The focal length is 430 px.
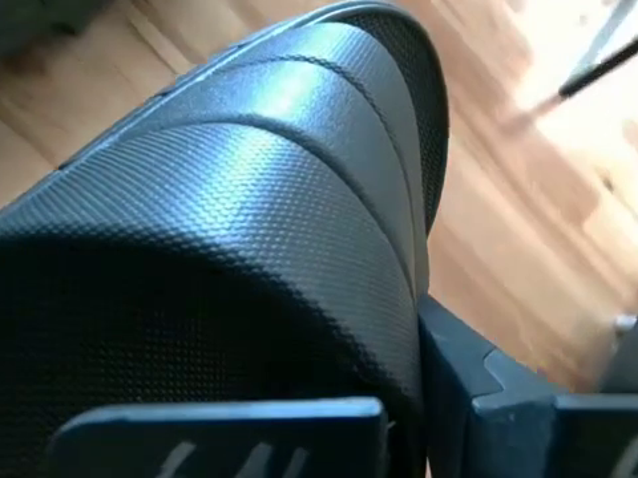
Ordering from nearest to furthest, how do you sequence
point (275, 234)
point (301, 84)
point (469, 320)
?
point (275, 234)
point (301, 84)
point (469, 320)

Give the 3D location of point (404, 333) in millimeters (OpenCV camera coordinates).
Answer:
(15, 17, 75)

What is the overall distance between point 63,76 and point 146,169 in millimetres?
221

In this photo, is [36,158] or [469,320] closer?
[36,158]

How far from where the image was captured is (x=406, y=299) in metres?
0.082

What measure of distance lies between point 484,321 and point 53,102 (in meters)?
0.285

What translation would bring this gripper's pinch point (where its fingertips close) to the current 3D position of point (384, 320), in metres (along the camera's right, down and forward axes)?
(-0.011, -0.005, -0.036)

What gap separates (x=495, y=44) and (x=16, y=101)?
1.033 feet

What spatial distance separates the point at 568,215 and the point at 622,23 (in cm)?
21.1

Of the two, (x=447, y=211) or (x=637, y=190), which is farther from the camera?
(x=637, y=190)

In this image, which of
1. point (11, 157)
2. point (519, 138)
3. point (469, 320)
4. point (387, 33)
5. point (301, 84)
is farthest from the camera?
point (519, 138)

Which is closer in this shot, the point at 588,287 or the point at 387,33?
the point at 387,33

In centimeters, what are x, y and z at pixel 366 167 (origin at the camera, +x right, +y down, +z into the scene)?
(1.0, -1.5, 8.9)

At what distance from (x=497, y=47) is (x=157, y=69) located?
24.6cm

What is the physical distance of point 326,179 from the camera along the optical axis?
7.8 centimetres

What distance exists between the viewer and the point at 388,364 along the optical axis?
0.221 feet

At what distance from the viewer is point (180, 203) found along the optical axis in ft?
0.211

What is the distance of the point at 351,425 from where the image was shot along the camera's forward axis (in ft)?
0.114

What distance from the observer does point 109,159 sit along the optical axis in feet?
0.242

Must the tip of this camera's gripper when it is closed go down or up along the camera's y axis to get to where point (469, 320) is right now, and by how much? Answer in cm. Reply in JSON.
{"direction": "down", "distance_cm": 3.5}

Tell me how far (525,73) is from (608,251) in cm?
15.5

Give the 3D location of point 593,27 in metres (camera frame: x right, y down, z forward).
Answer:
(0.243, -0.188, 0.357)

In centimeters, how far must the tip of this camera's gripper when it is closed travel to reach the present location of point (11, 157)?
22.6

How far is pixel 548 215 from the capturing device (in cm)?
30.8

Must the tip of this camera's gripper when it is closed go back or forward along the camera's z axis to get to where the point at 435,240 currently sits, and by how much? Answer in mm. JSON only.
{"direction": "forward", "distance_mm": 175}

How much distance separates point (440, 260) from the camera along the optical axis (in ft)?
0.920

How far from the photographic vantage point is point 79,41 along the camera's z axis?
0.826ft
